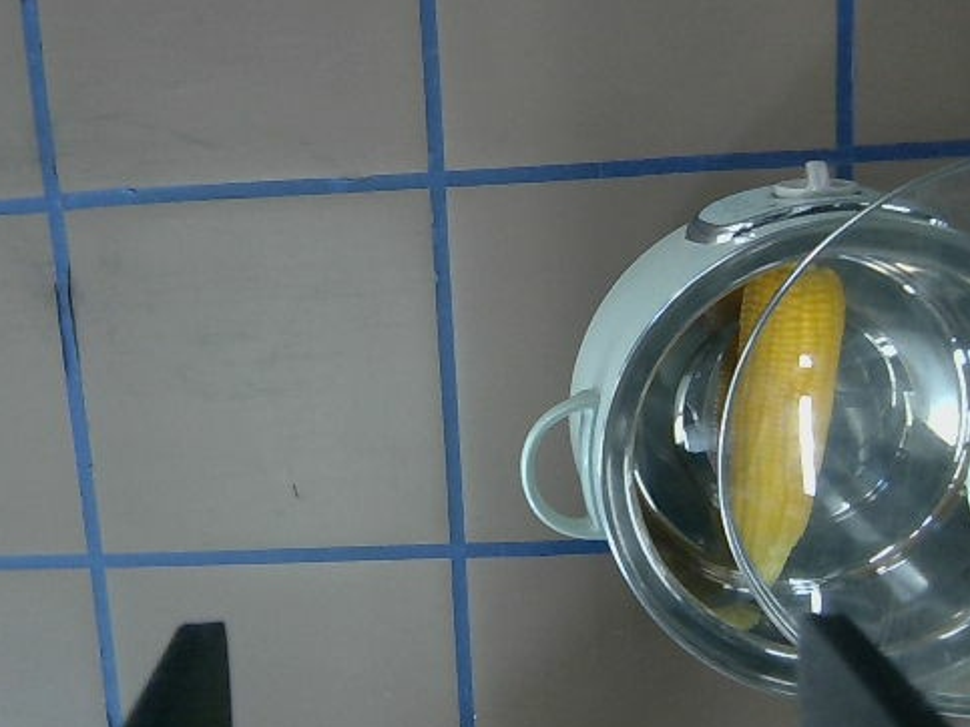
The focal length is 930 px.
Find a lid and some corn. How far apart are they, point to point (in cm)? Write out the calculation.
Lid: pixel (894, 438), depth ≈ 52.7 cm
Corn: pixel (782, 408), depth ≈ 47.6 cm
Difference in the image plane ≈ 8.6 cm
Depth difference = 52.7 - 47.6 = 5.1 cm
Distance = sqrt(difference in the image plane^2 + depth difference^2) = sqrt(8.6^2 + 5.1^2) = 10.0 cm
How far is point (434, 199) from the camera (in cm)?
56.6
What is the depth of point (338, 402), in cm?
59.0
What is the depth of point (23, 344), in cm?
59.7
